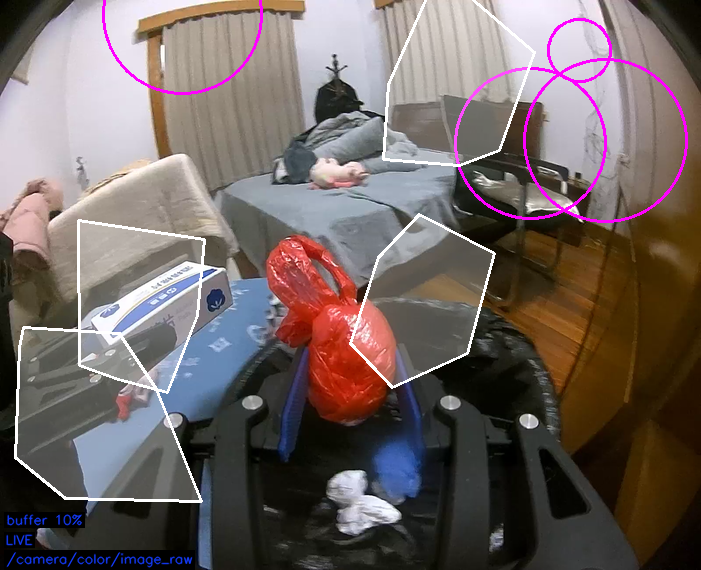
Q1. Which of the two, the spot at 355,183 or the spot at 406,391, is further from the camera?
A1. the spot at 355,183

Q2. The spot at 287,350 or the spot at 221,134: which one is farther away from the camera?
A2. the spot at 221,134

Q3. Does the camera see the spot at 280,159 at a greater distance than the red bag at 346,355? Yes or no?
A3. yes

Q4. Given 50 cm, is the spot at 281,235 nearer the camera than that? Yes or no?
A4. no

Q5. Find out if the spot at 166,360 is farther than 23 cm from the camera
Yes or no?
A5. yes

